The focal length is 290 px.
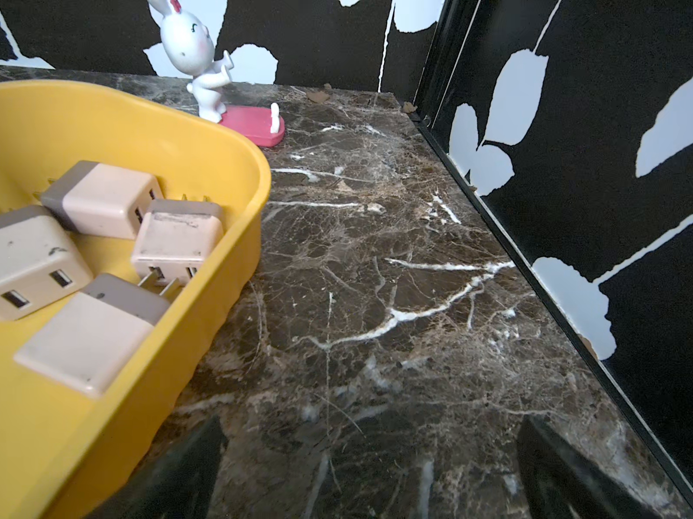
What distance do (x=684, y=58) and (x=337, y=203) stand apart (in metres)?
0.267

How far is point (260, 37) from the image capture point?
1.170 feet

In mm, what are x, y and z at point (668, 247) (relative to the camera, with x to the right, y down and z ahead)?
(244, -9, 206)

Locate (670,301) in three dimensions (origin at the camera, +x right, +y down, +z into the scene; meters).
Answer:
(0.247, 0.030, 0.207)

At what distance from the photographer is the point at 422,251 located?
9.57 inches

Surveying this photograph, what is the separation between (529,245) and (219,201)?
317 millimetres

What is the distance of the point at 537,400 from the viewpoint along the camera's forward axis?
17.8 centimetres

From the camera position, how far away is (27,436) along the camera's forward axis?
133 millimetres

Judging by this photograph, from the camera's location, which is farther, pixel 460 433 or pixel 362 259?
pixel 362 259

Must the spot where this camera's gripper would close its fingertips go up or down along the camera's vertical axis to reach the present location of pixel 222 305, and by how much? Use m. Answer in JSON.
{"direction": "up", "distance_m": 0.030}

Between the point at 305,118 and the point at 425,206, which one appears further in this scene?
the point at 305,118

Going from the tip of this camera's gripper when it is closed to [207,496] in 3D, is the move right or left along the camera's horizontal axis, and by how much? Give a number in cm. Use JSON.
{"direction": "left", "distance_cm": 4.8}

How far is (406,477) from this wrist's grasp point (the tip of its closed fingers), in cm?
7.4

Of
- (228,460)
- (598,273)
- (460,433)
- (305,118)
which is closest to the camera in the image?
(228,460)

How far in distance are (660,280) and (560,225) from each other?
90mm

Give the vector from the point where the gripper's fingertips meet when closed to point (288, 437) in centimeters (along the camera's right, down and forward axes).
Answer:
(-3.5, 3.1, 5.3)

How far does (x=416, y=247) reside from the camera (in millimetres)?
245

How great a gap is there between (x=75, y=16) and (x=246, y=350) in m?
0.372

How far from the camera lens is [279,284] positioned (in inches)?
7.93

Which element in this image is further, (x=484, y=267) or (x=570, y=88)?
(x=570, y=88)

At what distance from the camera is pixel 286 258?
0.215 metres

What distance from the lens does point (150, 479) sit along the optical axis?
2.73 inches

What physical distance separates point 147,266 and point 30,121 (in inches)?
4.26

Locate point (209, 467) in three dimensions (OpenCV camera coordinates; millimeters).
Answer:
(-41, 59, 91)

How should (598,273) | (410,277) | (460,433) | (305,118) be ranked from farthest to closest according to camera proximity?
1. (305,118)
2. (598,273)
3. (410,277)
4. (460,433)

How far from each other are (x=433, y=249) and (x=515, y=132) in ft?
0.621

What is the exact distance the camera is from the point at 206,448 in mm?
88
